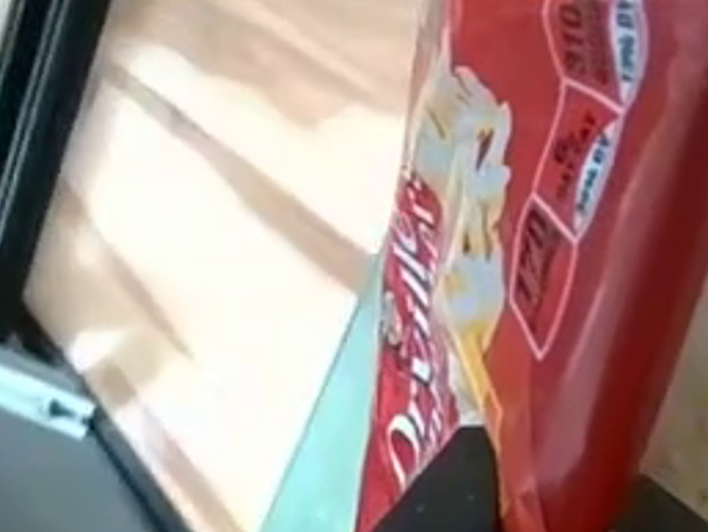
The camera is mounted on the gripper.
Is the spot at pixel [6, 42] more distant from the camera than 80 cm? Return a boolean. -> False
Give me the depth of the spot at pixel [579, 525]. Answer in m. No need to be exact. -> 0.07 m
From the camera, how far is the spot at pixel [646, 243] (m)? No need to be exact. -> 0.07 m
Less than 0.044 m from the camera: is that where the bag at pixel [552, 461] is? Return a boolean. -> False
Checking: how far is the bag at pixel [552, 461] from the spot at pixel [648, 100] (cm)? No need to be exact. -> 3 cm
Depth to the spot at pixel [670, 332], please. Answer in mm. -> 71 mm
